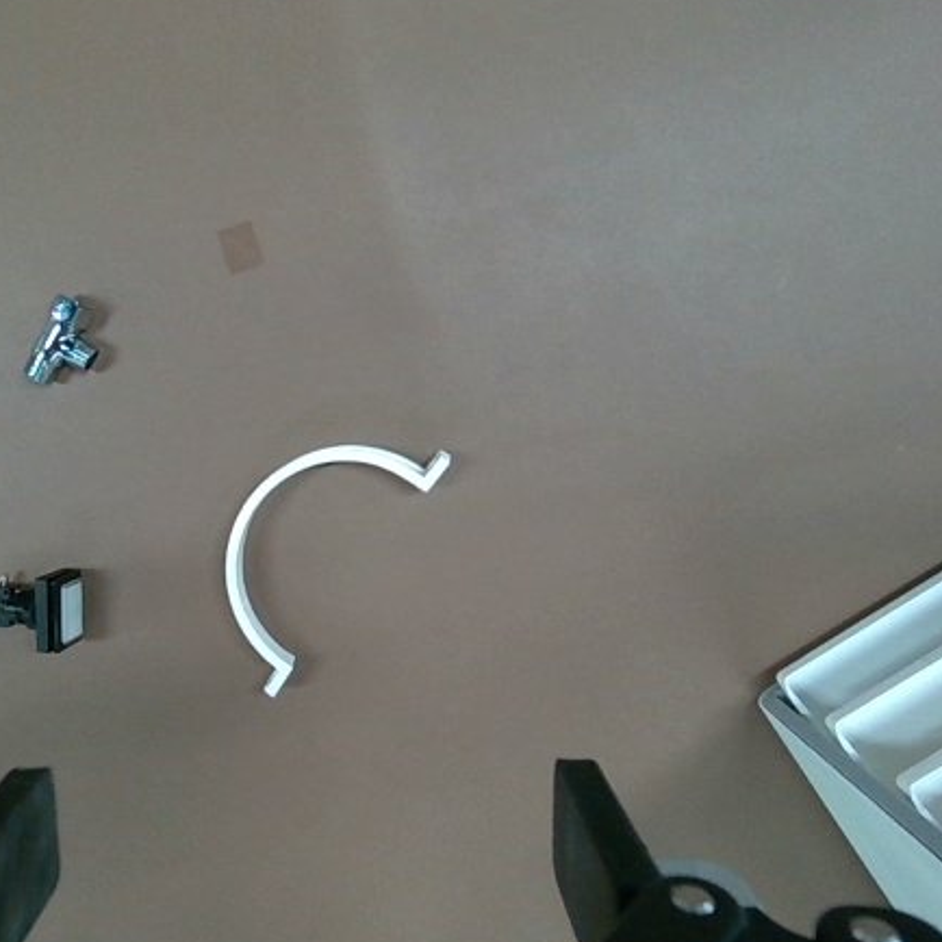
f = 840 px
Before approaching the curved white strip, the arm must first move 48mm to the right and 20mm up.
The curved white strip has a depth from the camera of 547mm.
